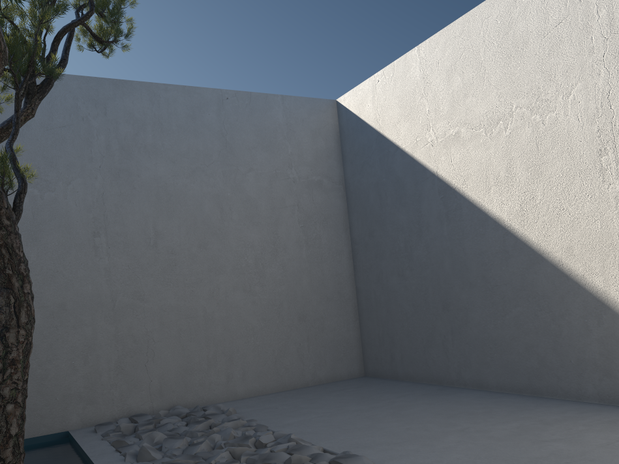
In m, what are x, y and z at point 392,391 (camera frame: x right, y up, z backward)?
(0.66, -1.28, -4.55)

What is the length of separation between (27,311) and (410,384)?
3.72 metres

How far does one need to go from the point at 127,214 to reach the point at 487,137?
112 inches

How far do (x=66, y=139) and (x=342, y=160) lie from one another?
8.34 feet

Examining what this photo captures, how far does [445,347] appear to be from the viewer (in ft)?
15.0

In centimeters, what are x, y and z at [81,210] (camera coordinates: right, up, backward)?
(-178, 16, -452)

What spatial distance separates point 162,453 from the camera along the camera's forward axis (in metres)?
3.21

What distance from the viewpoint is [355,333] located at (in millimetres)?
5574

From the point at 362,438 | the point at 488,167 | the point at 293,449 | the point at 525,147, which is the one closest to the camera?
the point at 293,449

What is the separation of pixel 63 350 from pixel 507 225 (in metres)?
3.37

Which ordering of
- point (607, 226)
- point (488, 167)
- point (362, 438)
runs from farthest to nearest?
point (488, 167)
point (607, 226)
point (362, 438)

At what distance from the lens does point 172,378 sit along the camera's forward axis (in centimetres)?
465

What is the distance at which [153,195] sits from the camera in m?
4.82

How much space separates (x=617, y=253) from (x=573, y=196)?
17.5 inches

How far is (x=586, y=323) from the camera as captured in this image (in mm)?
3487

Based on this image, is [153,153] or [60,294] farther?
[153,153]

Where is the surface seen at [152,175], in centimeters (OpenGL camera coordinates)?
(-131, 47, -484)

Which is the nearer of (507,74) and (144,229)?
(507,74)

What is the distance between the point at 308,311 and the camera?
17.6 feet

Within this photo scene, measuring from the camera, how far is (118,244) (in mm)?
4619

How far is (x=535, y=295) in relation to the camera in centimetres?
381

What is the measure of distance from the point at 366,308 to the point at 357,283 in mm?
276

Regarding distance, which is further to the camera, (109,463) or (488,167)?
(488,167)
